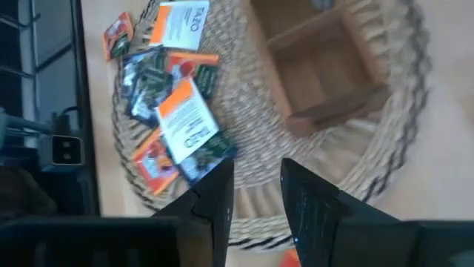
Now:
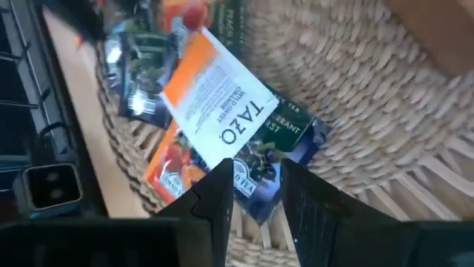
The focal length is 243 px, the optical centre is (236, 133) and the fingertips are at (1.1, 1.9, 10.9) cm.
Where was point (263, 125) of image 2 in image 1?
[208, 141]
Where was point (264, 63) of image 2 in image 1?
[219, 106]
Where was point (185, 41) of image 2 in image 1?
[178, 81]
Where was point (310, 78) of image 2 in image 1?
[239, 121]
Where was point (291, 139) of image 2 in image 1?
[221, 151]
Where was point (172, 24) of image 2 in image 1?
[173, 68]
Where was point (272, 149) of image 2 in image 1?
[210, 155]
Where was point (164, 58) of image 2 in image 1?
[163, 86]
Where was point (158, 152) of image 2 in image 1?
[145, 144]
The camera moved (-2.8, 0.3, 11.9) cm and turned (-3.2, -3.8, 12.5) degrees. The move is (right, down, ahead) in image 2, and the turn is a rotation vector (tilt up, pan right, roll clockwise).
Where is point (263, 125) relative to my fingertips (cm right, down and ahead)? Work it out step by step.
In image 1: (208, 141)
Lens distortion: small
Corrected for the turn = (208, 141) rotated by (3.2, 3.8, -12.5) degrees = (225, 132)
Disparity in x = 225 − 263 = -38 px
Pixels from centre = 225 − 236 = -11 px
Depth = (focal length × move right − pixels from centre × move ahead) / disparity = (243 × (-2.8) − (-11) × 11.9) / (-38) = (-680.4 − (-130.9)) / (-38) = -549.5 / (-38) = 14.5 cm
Right of the camera = (x − centre x) × depth / focal length = (263 − 236) × 14.5 / 243 = 1.6 cm
Down from the camera = (y − centre y) × depth / focal length = (125 − 133) × 14.5 / 243 = -0.5 cm
From the fingertips = (right, down, depth) − fingertips = (1.6, -0.5, 14.5) − (1.1, 1.9, 10.9) = (0.5, -2.4, 3.6) cm
Between the fingers? no
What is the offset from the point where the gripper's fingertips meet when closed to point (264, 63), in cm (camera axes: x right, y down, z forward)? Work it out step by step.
In image 1: (219, 106)
Lens distortion: small
Corrected for the turn = (219, 106) rotated by (3.2, 3.8, -12.5) degrees = (228, 95)
Disparity in x = 228 − 264 = -36 px
Pixels from centre = 228 − 236 = -8 px
Depth = (focal length × move right − pixels from centre × move ahead) / disparity = (243 × (-2.8) − (-8) × 11.9) / (-36) = (-680.4 − (-95.2)) / (-36) = -585.2 / (-36) = 16.3 cm
Right of the camera = (x − centre x) × depth / focal length = (264 − 236) × 16.3 / 243 = 1.9 cm
Down from the camera = (y − centre y) × depth / focal length = (63 − 133) × 16.3 / 243 = -4.7 cm
From the fingertips = (right, down, depth) − fingertips = (1.9, -4.7, 16.3) − (1.1, 1.9, 10.9) = (0.8, -6.6, 5.4) cm
Between the fingers? no
